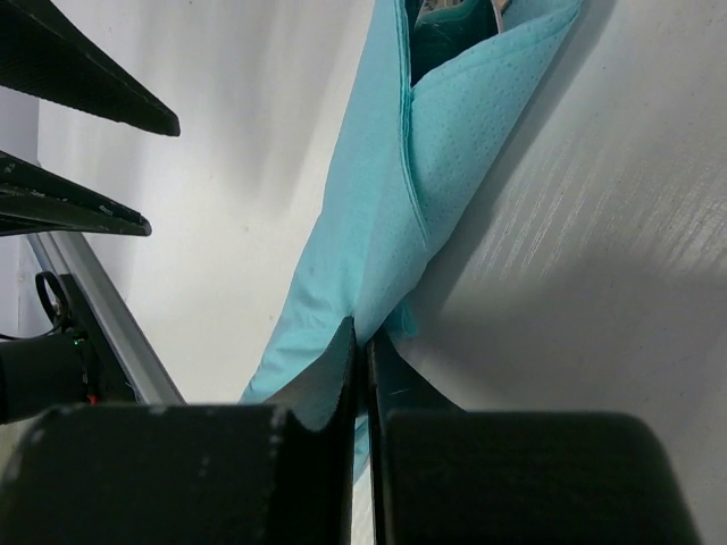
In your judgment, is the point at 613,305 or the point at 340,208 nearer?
the point at 613,305

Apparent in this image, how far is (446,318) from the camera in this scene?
0.137 meters

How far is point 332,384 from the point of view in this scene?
0.091m

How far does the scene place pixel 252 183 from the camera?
204 millimetres

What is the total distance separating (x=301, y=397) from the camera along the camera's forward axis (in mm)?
83

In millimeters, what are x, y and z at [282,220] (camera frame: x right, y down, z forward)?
(-37, -24, 191)

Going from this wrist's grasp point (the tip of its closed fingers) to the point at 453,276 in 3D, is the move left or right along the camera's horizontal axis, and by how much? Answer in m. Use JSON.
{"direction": "right", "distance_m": 0.027}

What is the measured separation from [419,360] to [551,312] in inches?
1.86

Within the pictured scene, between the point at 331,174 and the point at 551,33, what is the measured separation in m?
0.081

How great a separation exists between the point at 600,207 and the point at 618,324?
0.028 metres

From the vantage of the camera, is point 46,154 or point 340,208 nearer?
point 340,208

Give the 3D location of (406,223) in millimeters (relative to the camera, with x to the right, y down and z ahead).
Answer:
(10, -14, 117)

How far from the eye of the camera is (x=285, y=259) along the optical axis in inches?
7.54

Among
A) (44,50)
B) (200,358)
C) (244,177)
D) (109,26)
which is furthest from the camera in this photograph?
(109,26)

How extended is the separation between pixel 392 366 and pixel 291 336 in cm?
8.4

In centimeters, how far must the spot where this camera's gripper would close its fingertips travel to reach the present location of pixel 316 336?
2.5

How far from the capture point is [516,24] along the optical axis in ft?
0.365

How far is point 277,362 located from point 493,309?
99 mm

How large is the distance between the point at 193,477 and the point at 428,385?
0.065 m

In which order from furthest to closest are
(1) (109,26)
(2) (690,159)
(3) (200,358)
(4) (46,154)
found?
1. (4) (46,154)
2. (1) (109,26)
3. (3) (200,358)
4. (2) (690,159)

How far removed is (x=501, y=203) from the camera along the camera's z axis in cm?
12.2

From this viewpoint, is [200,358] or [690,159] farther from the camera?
[200,358]

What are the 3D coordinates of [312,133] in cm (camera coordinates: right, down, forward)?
(-2.2, -5.5, 17.2)

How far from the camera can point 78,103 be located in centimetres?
15.6

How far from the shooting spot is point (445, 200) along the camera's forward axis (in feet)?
0.382

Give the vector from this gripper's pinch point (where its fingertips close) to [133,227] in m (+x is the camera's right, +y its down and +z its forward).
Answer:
(-0.085, -0.034, 0.011)

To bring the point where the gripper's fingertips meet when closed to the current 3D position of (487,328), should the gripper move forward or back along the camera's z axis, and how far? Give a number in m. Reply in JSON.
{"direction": "back", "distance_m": 0.022}
